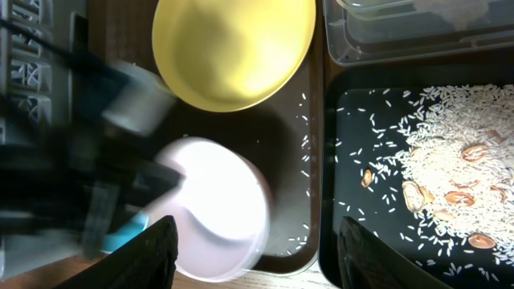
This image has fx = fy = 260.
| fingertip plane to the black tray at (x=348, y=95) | 18 centimetres |
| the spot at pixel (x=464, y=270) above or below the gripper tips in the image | below |
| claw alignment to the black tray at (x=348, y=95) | right 9 centimetres, then up 1 centimetre |
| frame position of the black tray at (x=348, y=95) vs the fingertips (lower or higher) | higher |
